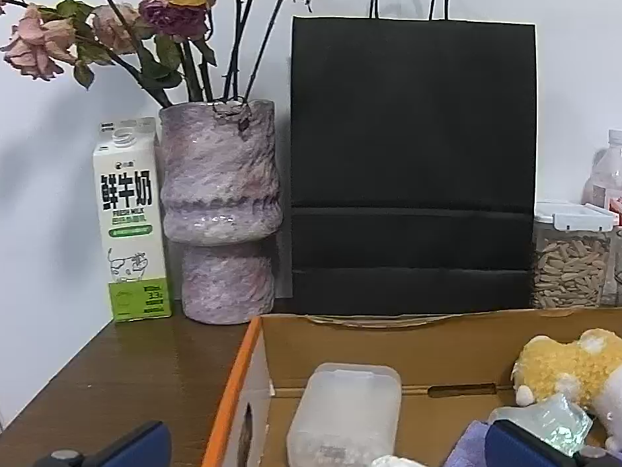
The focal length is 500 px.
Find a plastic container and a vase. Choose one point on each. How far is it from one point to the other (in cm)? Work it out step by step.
Plastic container: pixel (346, 419), depth ≈ 30.0 cm
Vase: pixel (217, 151), depth ≈ 47.0 cm
Gap in the image plane ≈ 25.5 cm
Depth gap = 47.0 − 30.0 = 17.0 cm
Distance = √(gap in the image plane² + depth gap²) = √(25.5² + 17.0²) = 30.6 cm
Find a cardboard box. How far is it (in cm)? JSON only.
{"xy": [452, 362], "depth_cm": 38.8}
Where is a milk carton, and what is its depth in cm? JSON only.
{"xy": [125, 163], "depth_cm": 50.3}
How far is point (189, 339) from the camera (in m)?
0.514
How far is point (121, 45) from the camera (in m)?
0.456
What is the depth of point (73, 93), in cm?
56.8
